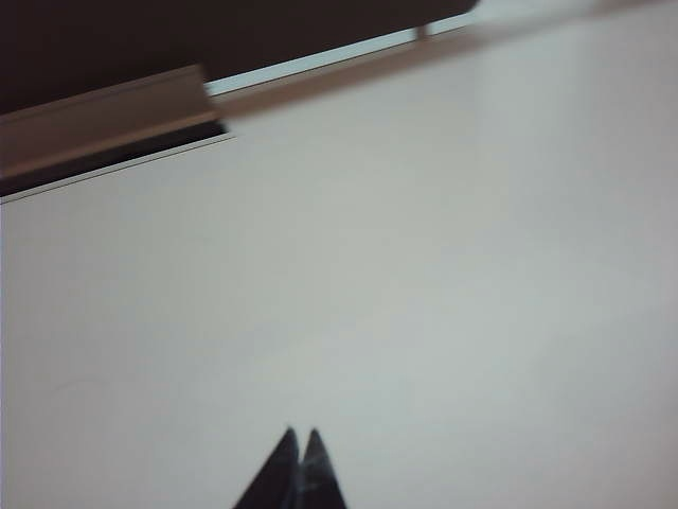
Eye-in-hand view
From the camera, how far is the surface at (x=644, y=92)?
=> 45.7 centimetres
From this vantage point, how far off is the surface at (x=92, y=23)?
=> 54.4 centimetres
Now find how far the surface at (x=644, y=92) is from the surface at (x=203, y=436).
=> 48.0 centimetres
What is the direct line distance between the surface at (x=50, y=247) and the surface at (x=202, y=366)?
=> 22.3 centimetres
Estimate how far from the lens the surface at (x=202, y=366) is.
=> 27.2 centimetres
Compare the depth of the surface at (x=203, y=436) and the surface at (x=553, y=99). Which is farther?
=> the surface at (x=553, y=99)
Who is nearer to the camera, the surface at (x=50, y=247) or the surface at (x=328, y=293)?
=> the surface at (x=328, y=293)
